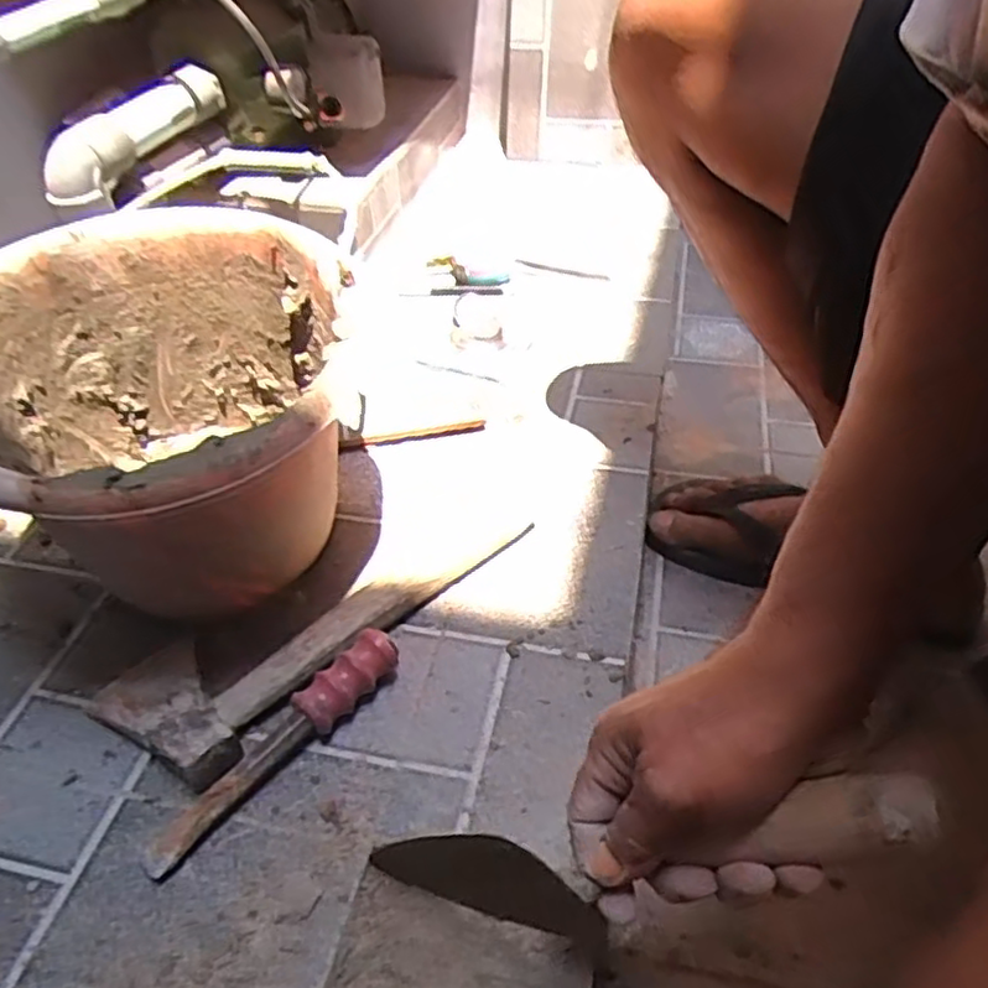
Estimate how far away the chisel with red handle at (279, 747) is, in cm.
48.2
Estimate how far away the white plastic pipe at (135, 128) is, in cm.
79.7
